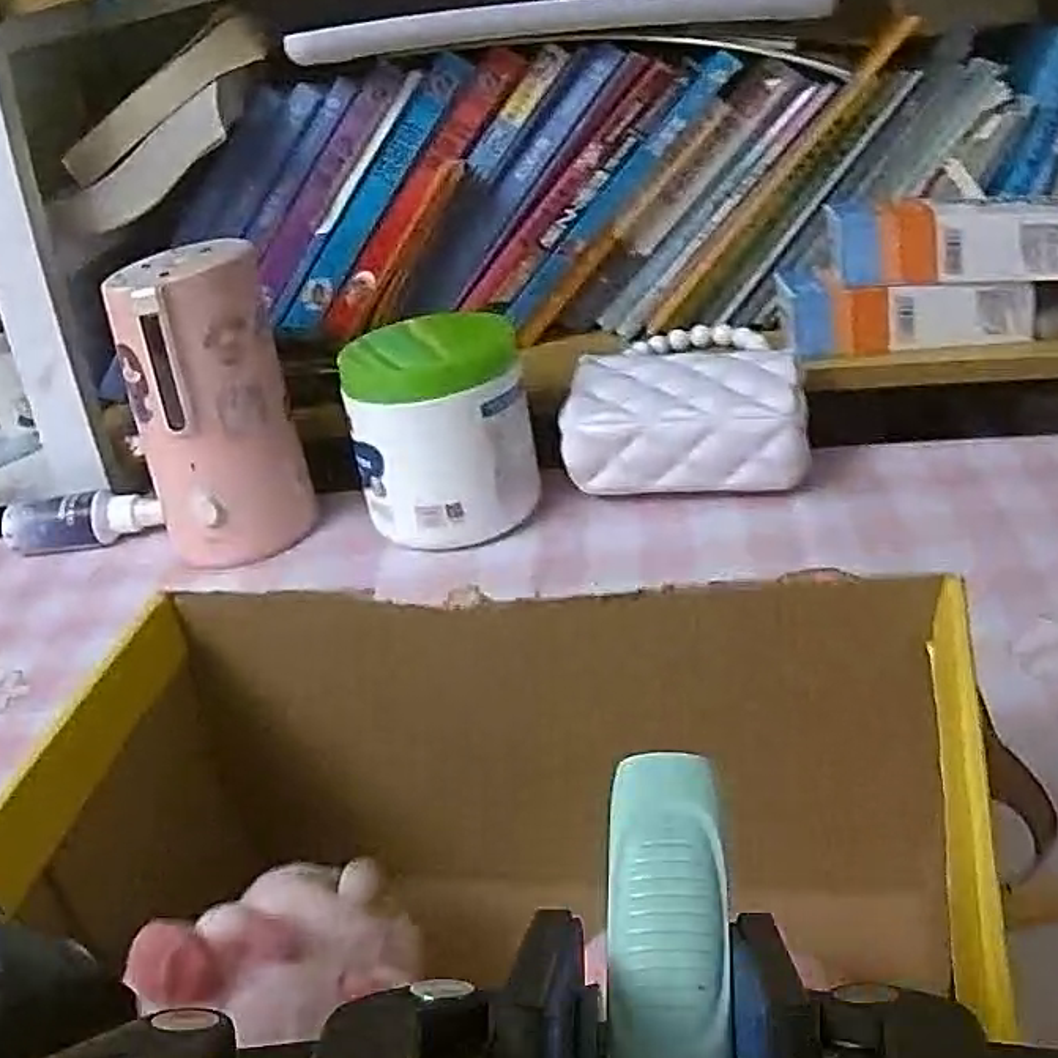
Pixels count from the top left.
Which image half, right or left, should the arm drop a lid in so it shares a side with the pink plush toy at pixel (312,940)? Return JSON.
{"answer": "left"}
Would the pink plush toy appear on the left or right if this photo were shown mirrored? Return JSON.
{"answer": "right"}
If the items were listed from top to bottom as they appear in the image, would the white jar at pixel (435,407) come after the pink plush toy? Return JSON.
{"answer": "no"}
